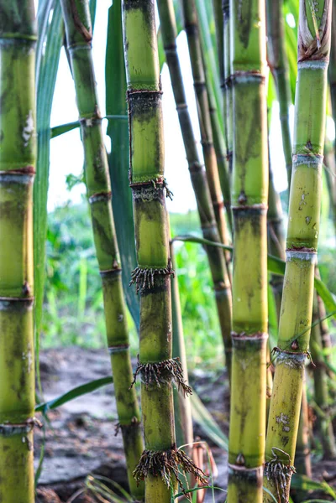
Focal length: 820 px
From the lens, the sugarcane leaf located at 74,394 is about 0.963 metres away.
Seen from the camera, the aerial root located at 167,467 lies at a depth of 0.751 metres.
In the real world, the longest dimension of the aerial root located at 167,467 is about 0.060 metres.
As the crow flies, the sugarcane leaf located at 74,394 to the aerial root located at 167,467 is 0.240 metres.
